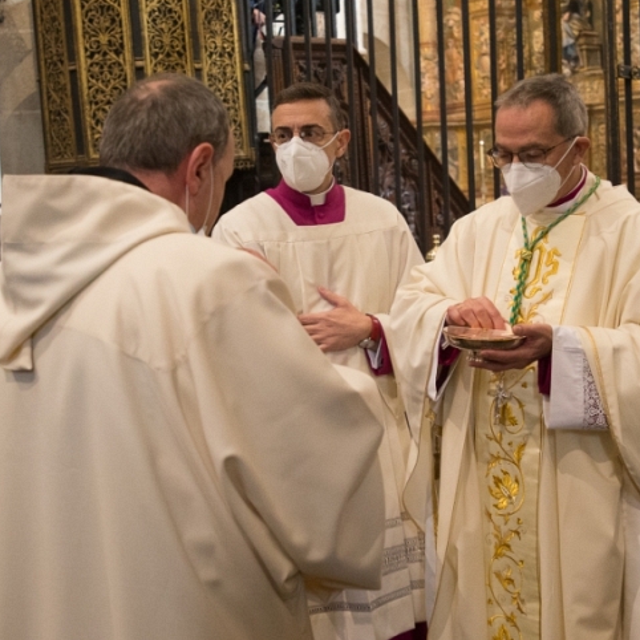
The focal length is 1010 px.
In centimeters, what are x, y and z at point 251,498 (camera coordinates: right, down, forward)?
(-12, 30, 171)

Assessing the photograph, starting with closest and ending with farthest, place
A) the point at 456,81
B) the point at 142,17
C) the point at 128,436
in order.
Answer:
the point at 128,436, the point at 142,17, the point at 456,81

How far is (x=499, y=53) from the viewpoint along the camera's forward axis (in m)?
12.0

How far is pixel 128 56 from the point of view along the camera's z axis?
14.8 ft

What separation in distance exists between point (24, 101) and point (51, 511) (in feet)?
14.4

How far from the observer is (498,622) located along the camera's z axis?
303cm

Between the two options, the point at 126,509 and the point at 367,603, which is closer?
the point at 126,509

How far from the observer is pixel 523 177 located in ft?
9.42

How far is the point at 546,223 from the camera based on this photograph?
10.1 feet

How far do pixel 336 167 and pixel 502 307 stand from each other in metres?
2.39

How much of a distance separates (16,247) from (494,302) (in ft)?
5.58

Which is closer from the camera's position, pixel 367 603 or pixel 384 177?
pixel 367 603

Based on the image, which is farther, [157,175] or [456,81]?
[456,81]

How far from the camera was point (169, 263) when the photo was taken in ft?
5.62

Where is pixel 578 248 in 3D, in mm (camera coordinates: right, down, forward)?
(756, -208, 2950)

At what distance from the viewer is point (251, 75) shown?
16.4 feet

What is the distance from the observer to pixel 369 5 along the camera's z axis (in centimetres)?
451

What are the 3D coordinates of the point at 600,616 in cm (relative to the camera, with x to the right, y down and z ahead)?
(77, 82, 278)

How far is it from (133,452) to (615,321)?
64.8 inches

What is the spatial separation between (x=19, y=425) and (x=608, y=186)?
2.00m

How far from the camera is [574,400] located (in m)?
2.70

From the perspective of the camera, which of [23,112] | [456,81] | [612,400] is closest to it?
[612,400]

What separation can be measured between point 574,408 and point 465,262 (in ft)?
2.29
